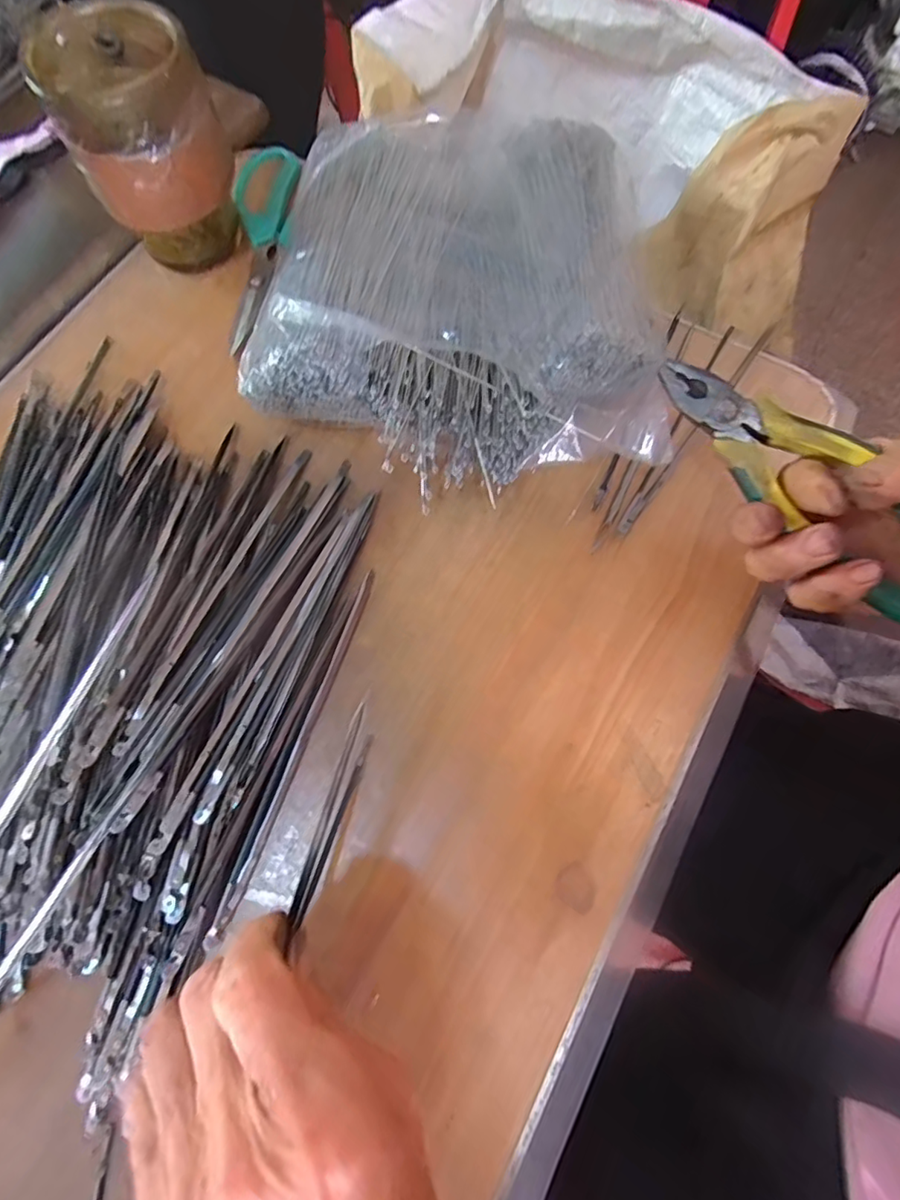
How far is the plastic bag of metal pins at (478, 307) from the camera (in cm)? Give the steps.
Endpoints: (240, 354), (665, 354)
Real span: about 25.1 cm
Span in the image = 665 - 240 = 425 px
Focal length: about 550 px
Depth = focal length * real span / span in the image = 550 * 25.1 / 425 = 32.5 cm
